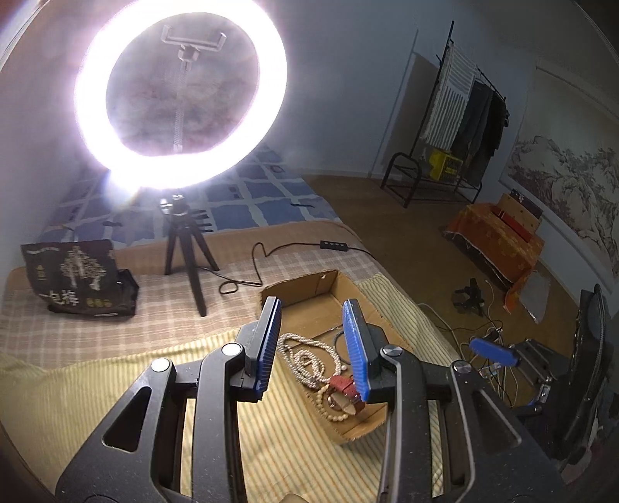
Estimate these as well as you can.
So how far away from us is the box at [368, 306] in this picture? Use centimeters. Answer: 38.8
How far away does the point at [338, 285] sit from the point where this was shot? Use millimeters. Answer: 439
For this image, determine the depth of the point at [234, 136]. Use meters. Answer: 0.272
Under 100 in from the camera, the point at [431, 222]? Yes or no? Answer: Yes.
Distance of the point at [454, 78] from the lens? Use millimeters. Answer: 1296
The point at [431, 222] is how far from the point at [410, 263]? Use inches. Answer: 27.6
